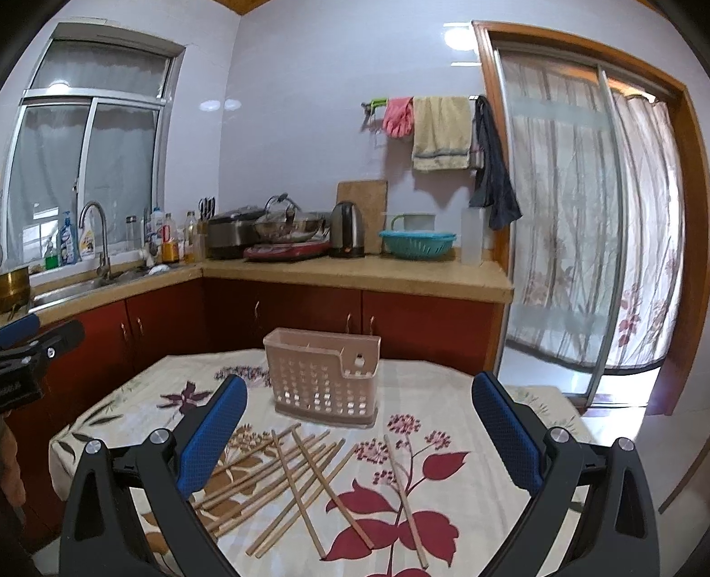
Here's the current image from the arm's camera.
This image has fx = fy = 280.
The z-distance from the camera to the curtained sliding door at (582, 220) is 102.5 centimetres.
Seen from the camera, the point at (300, 118) lies at a depth of 133.9 centimetres.
From the lens, the teal basket at (416, 243) is about 97.8 centimetres away.
The camera is separated from the empty pink slotted utensil holder at (324, 378) by 41.3 centimetres.
Measured from the camera, the point at (154, 133) is 126.9 centimetres away.
